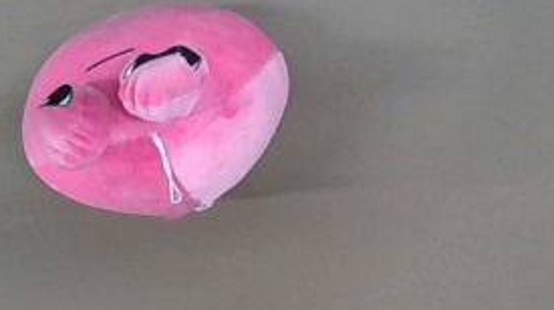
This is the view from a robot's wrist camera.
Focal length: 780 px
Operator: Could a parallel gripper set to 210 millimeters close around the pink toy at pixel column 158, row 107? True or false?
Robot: true
